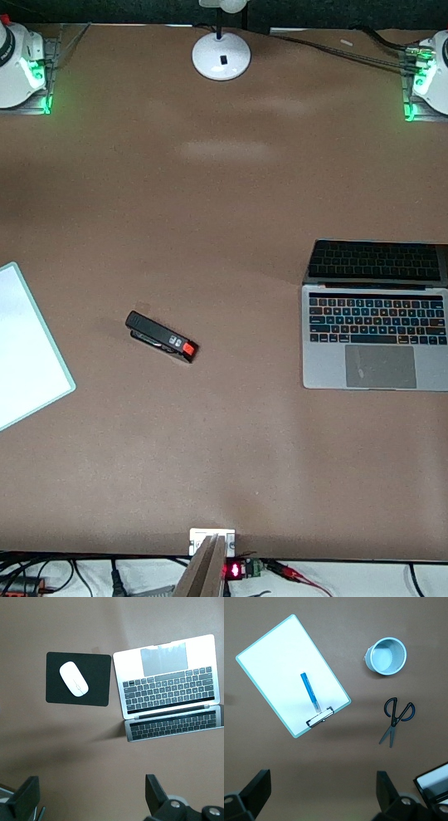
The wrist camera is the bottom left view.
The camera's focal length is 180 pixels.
| the point at (196,636) z distance from camera | 22 inches |
| measured depth of the laptop seen at (168,690) | 22 inches |
| the point at (146,676) distance to camera | 22 inches |
